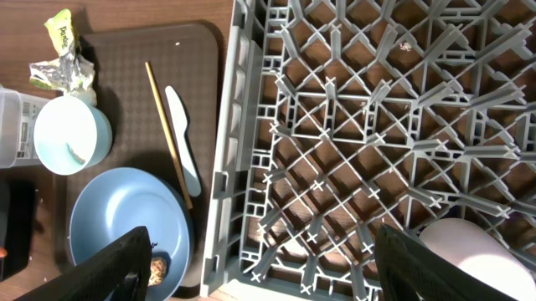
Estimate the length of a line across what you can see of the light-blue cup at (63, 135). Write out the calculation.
Real size: about 12.1 cm
Edge pixels: (35, 147), (107, 118)
Size in pixels = sqrt((107 - 35)^2 + (147 - 118)^2) = 78 px
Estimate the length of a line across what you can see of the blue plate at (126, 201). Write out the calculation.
Real size: about 19.6 cm
Edge pixels: (77, 200), (189, 258)
Size in pixels = sqrt((189 - 77)^2 + (258 - 200)^2) = 126 px
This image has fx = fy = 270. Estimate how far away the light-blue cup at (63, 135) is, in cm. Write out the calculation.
Distance = focal length * real size / size in pixels = 270 * 12.1 / 78 = 41.9 cm
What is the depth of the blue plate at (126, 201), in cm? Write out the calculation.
Distance = focal length * real size / size in pixels = 270 * 19.6 / 126 = 42.0 cm
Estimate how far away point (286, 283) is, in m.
0.364
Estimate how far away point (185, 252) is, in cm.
39.5
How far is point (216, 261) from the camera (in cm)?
31.2
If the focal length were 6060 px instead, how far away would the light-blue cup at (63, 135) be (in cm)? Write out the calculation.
Distance = focal length * real size / size in pixels = 6060 * 12.1 / 78 = 940.1 cm
